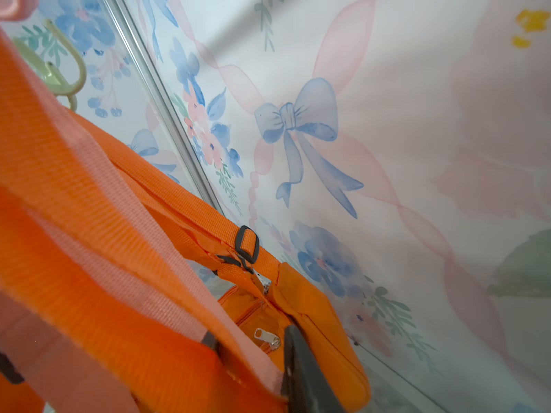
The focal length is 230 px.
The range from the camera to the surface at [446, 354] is 28 cm.
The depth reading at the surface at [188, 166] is 61 cm.
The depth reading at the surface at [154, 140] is 56 cm.
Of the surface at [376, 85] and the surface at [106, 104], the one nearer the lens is the surface at [376, 85].
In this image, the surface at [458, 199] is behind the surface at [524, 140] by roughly 4 cm.
